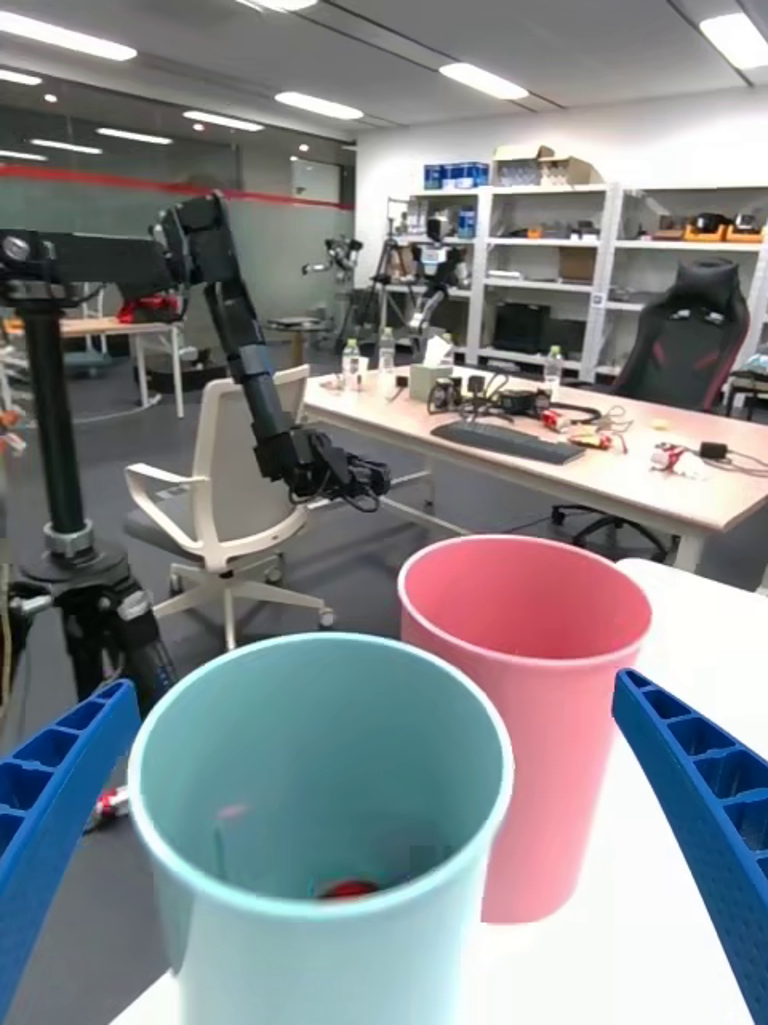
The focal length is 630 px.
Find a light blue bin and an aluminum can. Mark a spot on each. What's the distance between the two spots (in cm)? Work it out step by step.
Light blue bin: at (320, 649), depth: about 34.7 cm
Aluminum can: at (343, 889), depth: about 38.2 cm
Gap across the image: about 15.5 cm
Depth gap = 38.2 - 34.7 = 3.5 cm
Distance = sqrt(gap across the image^2 + depth gap^2) = sqrt(15.5^2 + 3.5^2) = 15.9 cm
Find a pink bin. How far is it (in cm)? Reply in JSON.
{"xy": [536, 801], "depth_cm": 37.6}
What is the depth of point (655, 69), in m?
5.404
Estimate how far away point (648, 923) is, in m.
0.429
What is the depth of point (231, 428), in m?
1.744
